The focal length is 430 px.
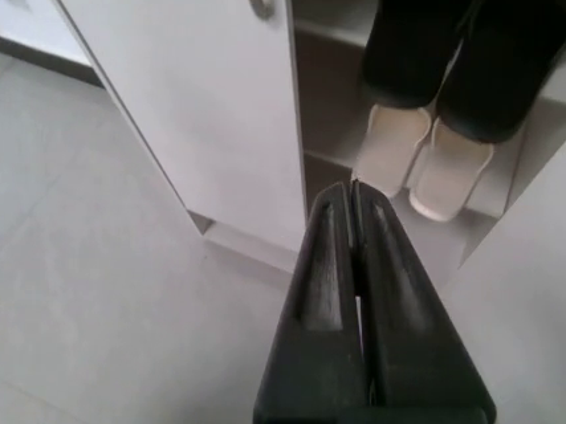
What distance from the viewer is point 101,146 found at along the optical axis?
1151 millimetres

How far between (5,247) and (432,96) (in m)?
1.037

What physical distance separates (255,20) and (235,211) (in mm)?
474

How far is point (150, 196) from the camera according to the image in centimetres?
106.2

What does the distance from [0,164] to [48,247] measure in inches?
12.09

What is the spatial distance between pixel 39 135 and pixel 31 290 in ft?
1.397

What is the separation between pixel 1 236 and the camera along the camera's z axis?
3.515ft

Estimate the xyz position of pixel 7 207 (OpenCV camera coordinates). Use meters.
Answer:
(-0.669, -0.011, 1.110)

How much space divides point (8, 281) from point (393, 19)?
1.023 metres

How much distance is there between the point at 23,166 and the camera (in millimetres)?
1162

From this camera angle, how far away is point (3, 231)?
3.534 feet

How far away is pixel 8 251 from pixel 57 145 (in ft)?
0.974

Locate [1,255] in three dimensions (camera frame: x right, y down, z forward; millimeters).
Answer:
(-648, 100, 1052)

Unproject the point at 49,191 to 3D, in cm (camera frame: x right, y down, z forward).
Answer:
(-57.0, -5.0, 111.1)

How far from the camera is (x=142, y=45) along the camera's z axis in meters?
0.529

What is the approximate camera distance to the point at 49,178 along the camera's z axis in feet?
3.710

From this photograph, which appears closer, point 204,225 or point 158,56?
point 158,56

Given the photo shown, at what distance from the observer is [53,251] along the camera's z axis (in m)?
1.034

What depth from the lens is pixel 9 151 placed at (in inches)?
46.96

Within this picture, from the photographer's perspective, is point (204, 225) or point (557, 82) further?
point (204, 225)
